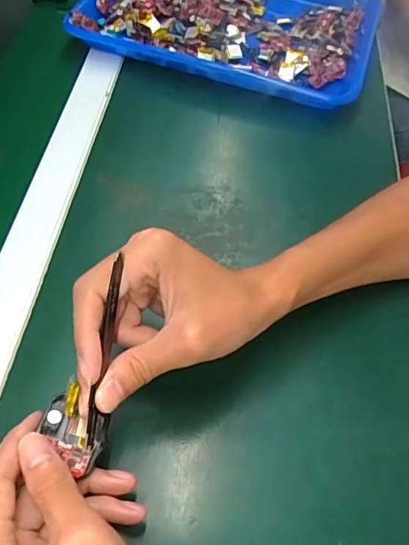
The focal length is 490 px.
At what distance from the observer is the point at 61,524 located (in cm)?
22.3

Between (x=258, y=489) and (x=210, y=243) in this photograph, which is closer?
(x=258, y=489)

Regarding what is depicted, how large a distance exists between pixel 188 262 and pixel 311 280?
89mm

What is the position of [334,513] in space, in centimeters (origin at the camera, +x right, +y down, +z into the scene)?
(7.9, 14.7, 30.1)

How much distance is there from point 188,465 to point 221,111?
1.223ft

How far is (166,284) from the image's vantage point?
277mm

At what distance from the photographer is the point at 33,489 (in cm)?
24.6

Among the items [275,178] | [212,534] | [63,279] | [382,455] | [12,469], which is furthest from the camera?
[275,178]

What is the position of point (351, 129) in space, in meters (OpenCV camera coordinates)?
(0.153, -0.150, 0.516)

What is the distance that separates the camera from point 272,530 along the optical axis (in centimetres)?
29.5

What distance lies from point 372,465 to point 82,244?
0.896ft

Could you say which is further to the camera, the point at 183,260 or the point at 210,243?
the point at 210,243

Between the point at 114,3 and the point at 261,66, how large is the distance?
20.8 cm

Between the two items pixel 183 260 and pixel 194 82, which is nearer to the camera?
pixel 183 260

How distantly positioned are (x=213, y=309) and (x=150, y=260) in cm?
4.5

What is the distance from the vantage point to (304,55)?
546 millimetres

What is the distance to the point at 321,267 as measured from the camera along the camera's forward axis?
328 millimetres

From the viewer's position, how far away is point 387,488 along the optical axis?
311mm

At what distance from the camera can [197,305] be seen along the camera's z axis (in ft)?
0.906

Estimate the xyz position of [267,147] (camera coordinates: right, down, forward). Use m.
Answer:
(0.065, -0.130, 0.506)

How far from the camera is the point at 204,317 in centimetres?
27.1

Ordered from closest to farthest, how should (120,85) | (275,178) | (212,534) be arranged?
(212,534) → (275,178) → (120,85)

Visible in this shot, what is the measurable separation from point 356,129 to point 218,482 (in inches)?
15.02
